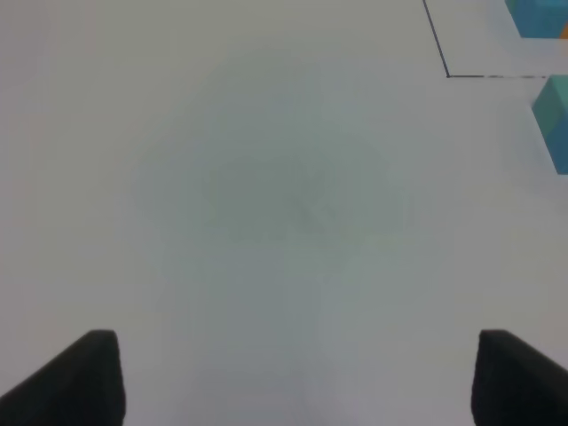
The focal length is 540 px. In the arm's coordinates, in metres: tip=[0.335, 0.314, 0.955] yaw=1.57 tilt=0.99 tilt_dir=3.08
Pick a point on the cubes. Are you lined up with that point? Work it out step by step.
Cubes: pixel (555, 120)
Spot straight below the gripper: below the image
Gap right in the image ~ 0.253 m
Gap up in the image ~ 0.287 m
Image right, in the arm's axes = (cos(yaw), sin(yaw)) = (cos(1.57), sin(1.57)) = (0.001, 1.000)
Image up, in the arm's axes = (-sin(yaw), cos(yaw)) = (-1.000, 0.001)
Move = gap right * image right + gap up * image up = 0.253 * (0.001, 1.000) + 0.287 * (-1.000, 0.001) = (-0.287, 0.253) m
New position = tip + move = (0.335, 0.314) + (-0.287, 0.253) = (0.048, 0.567) m
Distance to move = sqrt((-0.287)**2 + 0.253**2) = 0.383 m
Lined up (within 0.02 m)? 0.383 >= 0.02, so no
